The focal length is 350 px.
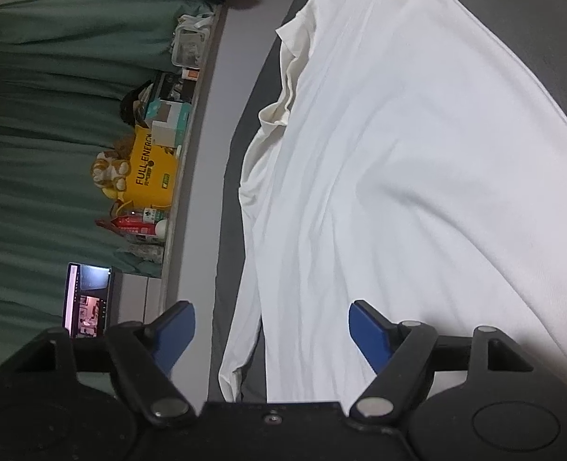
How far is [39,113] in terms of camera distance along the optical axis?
1.49 m

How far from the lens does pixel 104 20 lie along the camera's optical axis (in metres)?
1.18

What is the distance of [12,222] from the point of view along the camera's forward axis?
4.299ft

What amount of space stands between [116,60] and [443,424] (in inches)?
71.47

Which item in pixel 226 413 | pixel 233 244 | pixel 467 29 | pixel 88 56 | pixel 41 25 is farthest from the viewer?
pixel 88 56

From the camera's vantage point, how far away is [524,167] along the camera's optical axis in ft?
0.40

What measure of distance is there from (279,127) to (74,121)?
62.33 inches

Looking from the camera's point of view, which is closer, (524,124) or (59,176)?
(524,124)

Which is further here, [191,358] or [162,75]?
[162,75]

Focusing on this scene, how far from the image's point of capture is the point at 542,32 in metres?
0.10

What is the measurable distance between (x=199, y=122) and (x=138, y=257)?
70.0cm

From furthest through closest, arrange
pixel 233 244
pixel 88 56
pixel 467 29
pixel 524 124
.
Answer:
pixel 88 56
pixel 233 244
pixel 467 29
pixel 524 124

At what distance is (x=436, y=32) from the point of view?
0.18 metres

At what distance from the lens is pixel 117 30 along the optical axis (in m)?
1.26

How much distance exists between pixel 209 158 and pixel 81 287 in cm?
60.3

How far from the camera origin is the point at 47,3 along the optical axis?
1033 millimetres

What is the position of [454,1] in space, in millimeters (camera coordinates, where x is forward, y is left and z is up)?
(160, -105, 137)

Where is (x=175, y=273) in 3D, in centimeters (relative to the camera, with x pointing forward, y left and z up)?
(92.6, 29.7, -12.0)

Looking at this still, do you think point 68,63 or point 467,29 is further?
point 68,63

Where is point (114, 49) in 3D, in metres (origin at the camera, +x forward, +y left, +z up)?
(1.341, 0.786, 0.850)

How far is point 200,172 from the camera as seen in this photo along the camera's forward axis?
1.04m

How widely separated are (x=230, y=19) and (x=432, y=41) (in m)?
1.38

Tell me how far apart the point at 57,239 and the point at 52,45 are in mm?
952
